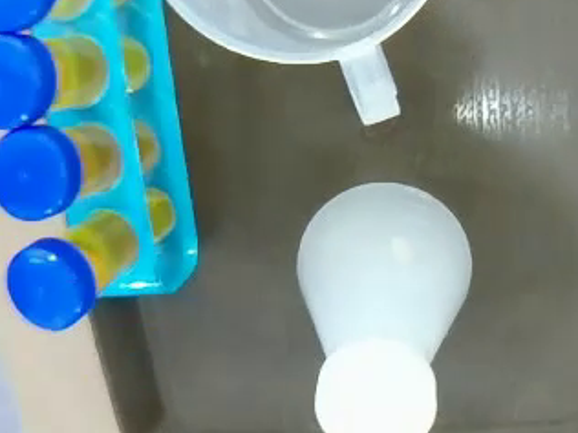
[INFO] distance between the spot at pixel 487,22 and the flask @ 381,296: 14.7 cm.
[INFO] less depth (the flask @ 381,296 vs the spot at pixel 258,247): The flask @ 381,296.
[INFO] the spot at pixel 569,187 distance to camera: 30.4 cm.
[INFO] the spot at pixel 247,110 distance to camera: 31.9 cm.
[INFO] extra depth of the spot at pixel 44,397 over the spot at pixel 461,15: 10.0 cm.
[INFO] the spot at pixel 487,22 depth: 29.0 cm.
